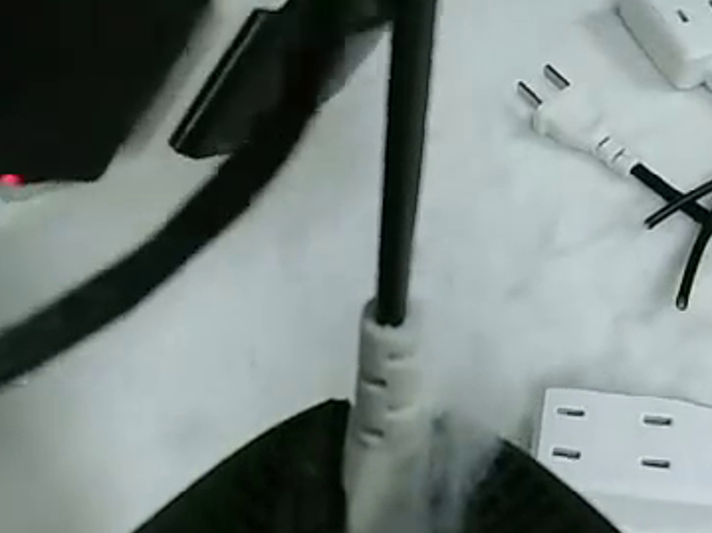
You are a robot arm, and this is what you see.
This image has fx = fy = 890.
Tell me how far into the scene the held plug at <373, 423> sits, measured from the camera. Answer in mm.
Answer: 120 mm.
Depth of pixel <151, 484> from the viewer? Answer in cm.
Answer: 25.5 cm.
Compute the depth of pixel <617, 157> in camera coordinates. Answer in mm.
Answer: 290 mm.
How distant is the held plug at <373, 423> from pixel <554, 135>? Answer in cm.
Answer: 20.5 cm.
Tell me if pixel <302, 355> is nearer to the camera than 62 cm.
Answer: Yes.
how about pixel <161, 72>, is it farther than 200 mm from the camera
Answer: No.
